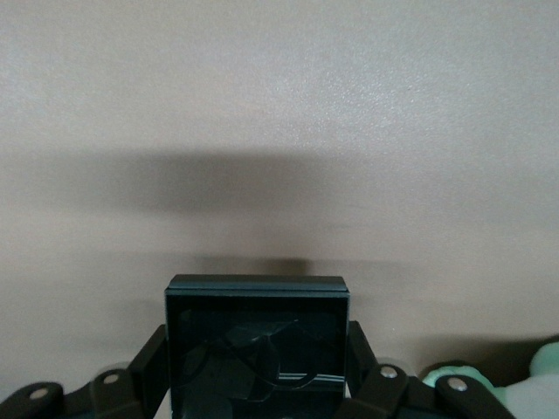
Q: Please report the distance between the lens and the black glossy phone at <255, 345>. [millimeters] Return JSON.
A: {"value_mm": 133}
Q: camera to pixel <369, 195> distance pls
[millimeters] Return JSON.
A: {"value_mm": 167}
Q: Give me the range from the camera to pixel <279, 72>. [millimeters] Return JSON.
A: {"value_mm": 157}
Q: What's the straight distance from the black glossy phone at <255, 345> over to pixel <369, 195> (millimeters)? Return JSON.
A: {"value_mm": 88}
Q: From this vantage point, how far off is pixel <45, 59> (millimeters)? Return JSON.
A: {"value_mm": 159}
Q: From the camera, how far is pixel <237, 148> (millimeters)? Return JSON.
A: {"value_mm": 165}
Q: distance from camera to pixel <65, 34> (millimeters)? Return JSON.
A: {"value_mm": 156}
